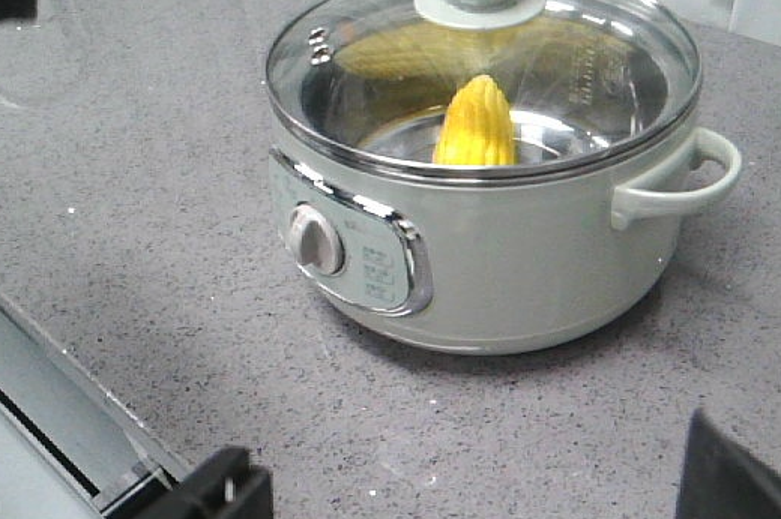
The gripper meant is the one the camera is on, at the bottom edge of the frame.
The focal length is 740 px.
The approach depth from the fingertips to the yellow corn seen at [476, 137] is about 33.5 cm.
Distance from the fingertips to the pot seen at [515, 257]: 24.5 cm.
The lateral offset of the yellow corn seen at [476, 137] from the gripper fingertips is 0.6 cm right.
